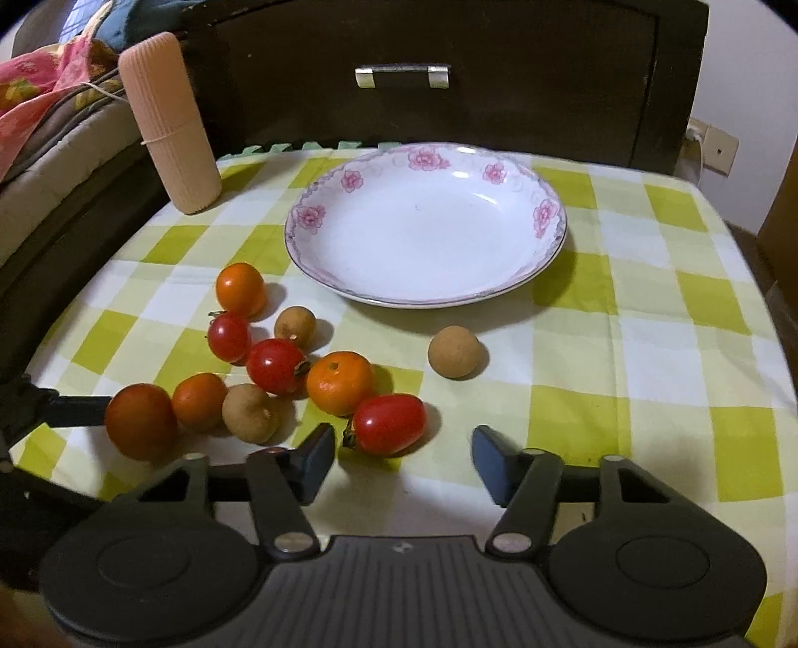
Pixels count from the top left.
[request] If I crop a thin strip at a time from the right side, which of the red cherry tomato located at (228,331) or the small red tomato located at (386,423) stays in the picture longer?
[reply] the red cherry tomato
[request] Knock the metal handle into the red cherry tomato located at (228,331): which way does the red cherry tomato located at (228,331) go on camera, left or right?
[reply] left
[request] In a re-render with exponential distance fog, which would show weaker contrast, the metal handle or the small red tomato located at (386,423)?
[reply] the metal handle
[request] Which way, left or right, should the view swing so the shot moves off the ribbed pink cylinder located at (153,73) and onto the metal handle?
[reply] right
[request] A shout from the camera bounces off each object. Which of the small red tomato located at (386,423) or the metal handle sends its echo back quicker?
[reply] the small red tomato
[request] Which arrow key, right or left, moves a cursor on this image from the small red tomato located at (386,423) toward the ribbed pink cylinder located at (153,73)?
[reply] left
